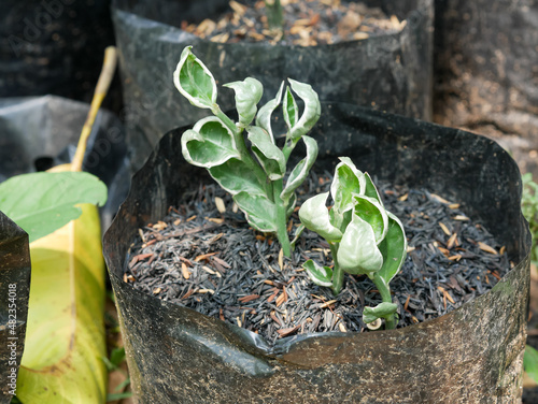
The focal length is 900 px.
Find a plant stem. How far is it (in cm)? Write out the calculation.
Location: (244, 149)
Edges: (215, 104), (271, 199)
Span in pixels = sqrt((271 - 215)**2 + (199 - 104)**2) = 110 px
True span ~ 4.8 cm
Distance from the camera = focal length * true span / span in pixels = 900 * 4.8 / 110 = 39.3 cm
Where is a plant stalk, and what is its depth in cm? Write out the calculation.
Location: (281, 219)
Edges: (277, 181), (287, 257)
Span in pixels = sqrt((287 - 277)**2 + (257 - 181)**2) = 77 px
True span ~ 3.4 cm
Distance from the camera = focal length * true span / span in pixels = 900 * 3.4 / 77 = 39.7 cm
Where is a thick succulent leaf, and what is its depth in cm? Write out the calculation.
Location: (393, 248)
Edges: (387, 283), (396, 217)
Span in pixels = sqrt((396 - 387)**2 + (283 - 217)**2) = 67 px
True span ~ 2.7 cm
Distance from the camera = focal length * true span / span in pixels = 900 * 2.7 / 67 = 36.3 cm
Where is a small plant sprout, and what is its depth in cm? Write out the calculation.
Location: (262, 152)
Edges: (190, 46), (289, 255)
Span in pixels = sqrt((289 - 190)**2 + (255 - 46)**2) = 231 px
True span ~ 10.0 cm
Distance from the camera = focal length * true span / span in pixels = 900 * 10.0 / 231 = 39.0 cm
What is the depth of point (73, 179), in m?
0.46
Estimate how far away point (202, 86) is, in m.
0.37
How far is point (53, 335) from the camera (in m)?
0.47
